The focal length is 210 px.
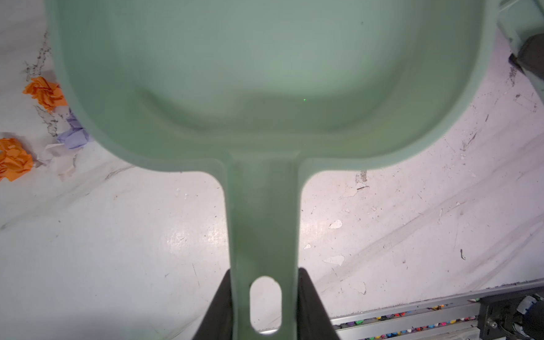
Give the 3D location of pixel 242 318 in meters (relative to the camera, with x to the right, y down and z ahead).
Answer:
(-0.010, 0.044, 0.068)

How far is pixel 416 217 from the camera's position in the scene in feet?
1.000

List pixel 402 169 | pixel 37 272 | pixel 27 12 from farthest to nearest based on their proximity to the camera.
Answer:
pixel 402 169
pixel 37 272
pixel 27 12

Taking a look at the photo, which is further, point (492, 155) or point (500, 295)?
point (500, 295)

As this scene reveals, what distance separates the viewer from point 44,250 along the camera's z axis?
0.202 metres

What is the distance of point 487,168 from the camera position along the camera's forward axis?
32.5cm

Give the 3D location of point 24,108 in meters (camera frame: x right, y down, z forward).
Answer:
(-0.221, -0.051, 0.180)

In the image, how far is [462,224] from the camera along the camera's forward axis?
0.329 meters

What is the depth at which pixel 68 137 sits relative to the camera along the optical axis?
0.580 ft

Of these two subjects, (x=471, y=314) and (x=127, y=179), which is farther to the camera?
(x=471, y=314)

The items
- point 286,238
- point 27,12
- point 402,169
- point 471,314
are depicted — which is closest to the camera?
point 286,238

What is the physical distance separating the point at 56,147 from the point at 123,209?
75mm

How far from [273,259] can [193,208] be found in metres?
0.181

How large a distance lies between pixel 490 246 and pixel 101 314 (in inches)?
21.74

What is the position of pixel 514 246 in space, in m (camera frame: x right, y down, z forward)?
(0.411, 0.121, 0.365)

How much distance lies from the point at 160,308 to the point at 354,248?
24.6 cm

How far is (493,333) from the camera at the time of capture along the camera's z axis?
369 millimetres

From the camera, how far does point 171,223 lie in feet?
0.740

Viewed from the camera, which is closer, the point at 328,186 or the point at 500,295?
the point at 328,186

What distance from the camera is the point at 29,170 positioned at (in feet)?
0.607

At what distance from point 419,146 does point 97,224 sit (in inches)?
10.66

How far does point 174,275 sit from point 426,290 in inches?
14.35

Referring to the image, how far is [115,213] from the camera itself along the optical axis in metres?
0.211
